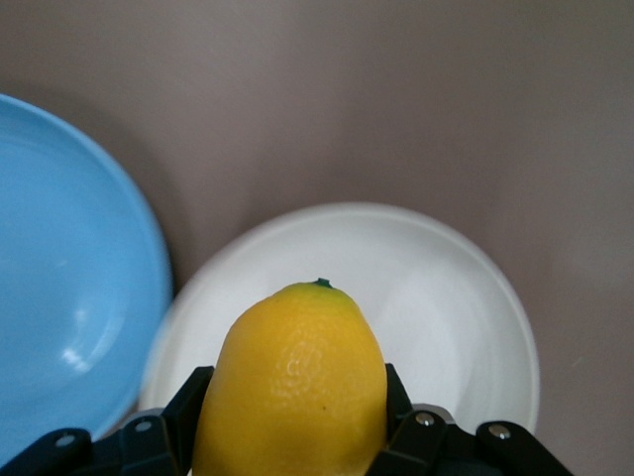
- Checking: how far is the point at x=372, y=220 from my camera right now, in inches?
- ~8.2 inches
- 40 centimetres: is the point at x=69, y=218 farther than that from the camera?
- no
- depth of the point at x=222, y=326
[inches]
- ~8.3 inches
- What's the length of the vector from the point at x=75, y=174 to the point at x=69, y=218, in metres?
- ~0.024 metres
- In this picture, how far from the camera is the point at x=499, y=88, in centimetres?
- ~23.8 centimetres
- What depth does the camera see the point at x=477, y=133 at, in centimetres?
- ~23.8 centimetres
